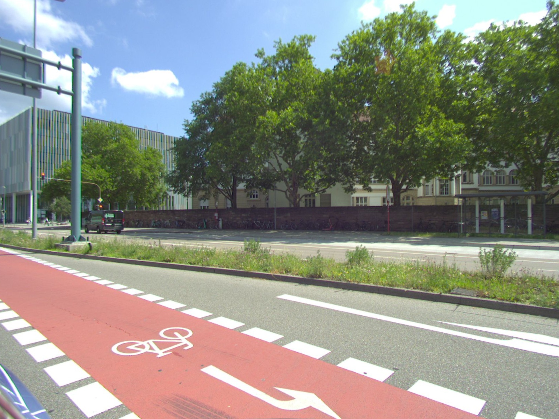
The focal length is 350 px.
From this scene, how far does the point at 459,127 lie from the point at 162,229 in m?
35.1

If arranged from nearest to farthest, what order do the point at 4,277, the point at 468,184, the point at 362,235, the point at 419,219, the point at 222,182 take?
the point at 4,277 < the point at 362,235 < the point at 419,219 < the point at 222,182 < the point at 468,184

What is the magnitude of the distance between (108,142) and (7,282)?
50.4 m

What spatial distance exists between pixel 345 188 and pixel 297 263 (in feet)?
105

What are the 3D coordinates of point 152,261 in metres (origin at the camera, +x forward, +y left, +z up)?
(9.85, 3.56, -1.40)

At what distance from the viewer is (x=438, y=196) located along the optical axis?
54.3 meters

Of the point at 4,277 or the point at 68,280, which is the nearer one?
the point at 68,280

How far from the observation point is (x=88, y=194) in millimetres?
53868

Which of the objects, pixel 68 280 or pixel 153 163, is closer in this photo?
pixel 68 280

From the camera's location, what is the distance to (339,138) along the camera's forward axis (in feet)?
83.0

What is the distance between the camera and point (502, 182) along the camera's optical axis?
6085 centimetres

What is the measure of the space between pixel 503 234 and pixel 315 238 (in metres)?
12.0

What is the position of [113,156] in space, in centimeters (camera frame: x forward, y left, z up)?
(5572, 2626, 821)

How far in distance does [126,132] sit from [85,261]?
158ft

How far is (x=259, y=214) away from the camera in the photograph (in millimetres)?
36329

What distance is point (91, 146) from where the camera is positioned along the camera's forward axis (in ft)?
171

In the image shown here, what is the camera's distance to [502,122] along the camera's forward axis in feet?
72.3

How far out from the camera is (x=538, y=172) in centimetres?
2832

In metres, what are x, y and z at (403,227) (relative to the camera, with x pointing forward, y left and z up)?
(29.86, -10.66, -1.48)

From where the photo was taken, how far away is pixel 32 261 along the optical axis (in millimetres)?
11238

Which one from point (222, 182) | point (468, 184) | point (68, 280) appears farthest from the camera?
point (468, 184)

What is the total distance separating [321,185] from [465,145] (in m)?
18.6
